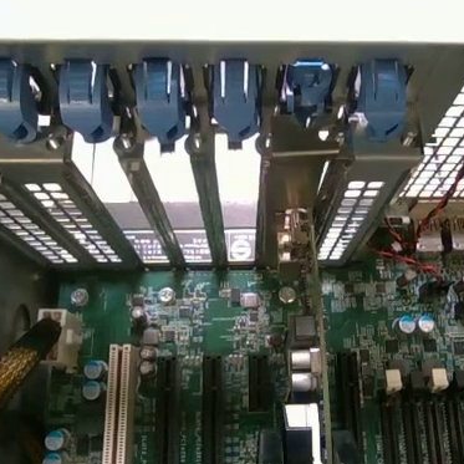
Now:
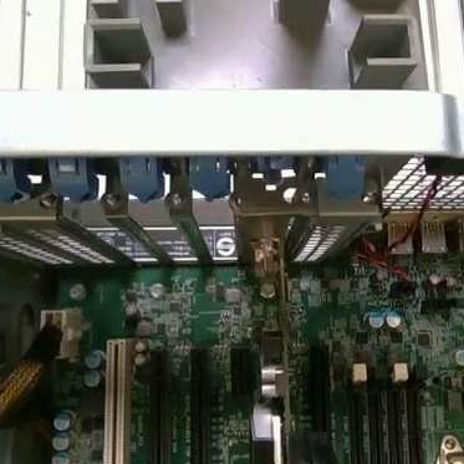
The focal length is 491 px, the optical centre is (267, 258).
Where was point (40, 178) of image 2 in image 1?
[49, 118]
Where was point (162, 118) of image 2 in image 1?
[190, 6]
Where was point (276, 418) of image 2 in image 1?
[313, 407]
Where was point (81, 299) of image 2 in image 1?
[83, 304]
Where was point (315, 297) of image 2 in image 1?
[338, 303]
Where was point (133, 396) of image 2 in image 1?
[137, 412]
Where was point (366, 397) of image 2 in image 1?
[400, 412]
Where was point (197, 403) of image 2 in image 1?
[209, 420]
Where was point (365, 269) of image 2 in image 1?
[391, 272]
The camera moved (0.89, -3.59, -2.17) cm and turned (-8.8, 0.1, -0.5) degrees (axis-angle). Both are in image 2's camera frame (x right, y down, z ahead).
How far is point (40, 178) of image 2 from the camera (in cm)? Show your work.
Match in image 1: (49, 118)
Lens distortion: small
Without the rotation = (49, 118) rotated by (8.8, -0.1, 0.5) degrees = (37, 30)
Parallax in y = 30 - 178 = -148 px
Pixels from centre = 30 - 258 = -228 px
Depth = (focal length · move down - pixels from centre · move ahead) / parallax = (491 · (-3.59) - (-228) · (-2.17)) / (-148) = (-1762.69 - 494.76) / (-148) = -2257.45 / (-148) = 15.3 cm
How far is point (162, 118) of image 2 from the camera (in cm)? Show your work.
Match in image 1: (190, 6)
Lens distortion: small
Without the rotation = (190, 6) rotated by (8.8, -0.1, 0.5) degrees = (184, -99)
Parallax in y = -99 - 118 = -217 px
Pixels from centre = -99 - 258 = -357 px
Depth = (focal length · move down - pixels from centre · move ahead) / parallax = (491 · (-3.59) - (-357) · (-2.17)) / (-217) = (-1762.69 - 774.69) / (-217) = -2537.38 / (-217) = 11.7 cm
